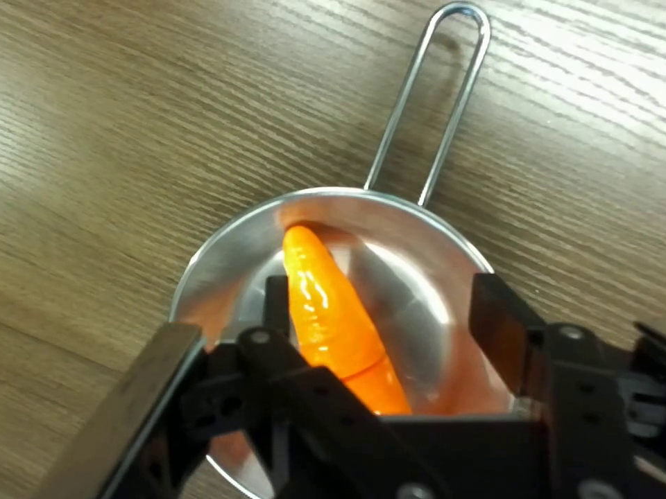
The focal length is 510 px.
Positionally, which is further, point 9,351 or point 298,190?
point 9,351

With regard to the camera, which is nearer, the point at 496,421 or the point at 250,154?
the point at 496,421

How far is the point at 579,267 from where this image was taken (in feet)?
0.71

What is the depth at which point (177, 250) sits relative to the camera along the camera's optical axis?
0.739 feet

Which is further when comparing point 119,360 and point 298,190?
point 119,360

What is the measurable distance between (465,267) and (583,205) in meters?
0.06

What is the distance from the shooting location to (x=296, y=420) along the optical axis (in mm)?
91

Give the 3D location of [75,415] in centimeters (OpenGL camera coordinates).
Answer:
(-12.7, -8.2, -24.3)

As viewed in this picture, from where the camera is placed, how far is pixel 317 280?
7.68 inches

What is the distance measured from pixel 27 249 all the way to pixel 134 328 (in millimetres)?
64

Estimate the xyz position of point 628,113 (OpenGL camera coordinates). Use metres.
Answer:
(0.113, 0.053, -0.205)

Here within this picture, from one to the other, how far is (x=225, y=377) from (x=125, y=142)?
5.93 inches

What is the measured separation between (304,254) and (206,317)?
52mm

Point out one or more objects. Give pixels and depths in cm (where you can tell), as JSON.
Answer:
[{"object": "silver pan", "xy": [406, 278], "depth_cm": 21.7}, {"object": "orange carrot", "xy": [334, 312]}]

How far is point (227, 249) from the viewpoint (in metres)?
0.20

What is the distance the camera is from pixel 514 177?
212 millimetres

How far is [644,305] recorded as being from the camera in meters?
0.22

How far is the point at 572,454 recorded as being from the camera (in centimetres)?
7.9
